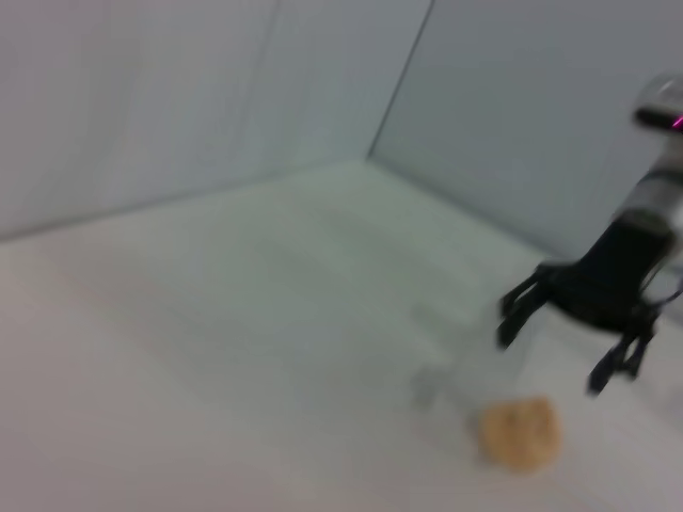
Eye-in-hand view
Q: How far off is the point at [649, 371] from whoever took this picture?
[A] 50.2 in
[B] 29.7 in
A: B
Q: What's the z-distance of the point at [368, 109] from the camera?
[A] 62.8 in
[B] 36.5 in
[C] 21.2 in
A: B
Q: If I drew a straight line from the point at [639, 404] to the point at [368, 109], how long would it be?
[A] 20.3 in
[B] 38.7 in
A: A
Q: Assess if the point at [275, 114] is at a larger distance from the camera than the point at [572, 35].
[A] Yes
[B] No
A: B
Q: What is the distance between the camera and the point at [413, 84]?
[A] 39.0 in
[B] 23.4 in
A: A
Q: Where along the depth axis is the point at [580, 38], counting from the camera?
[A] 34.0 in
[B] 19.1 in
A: A
